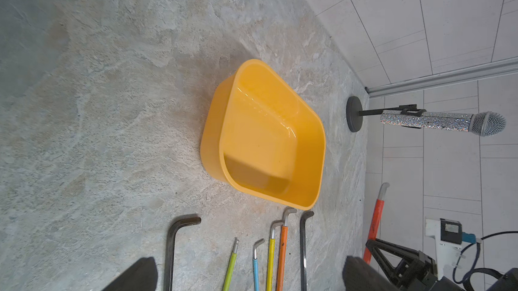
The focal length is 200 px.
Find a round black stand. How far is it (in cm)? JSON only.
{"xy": [353, 105], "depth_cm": 64.7}
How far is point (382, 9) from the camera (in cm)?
49.1
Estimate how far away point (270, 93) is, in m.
0.317
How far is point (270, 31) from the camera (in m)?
0.379
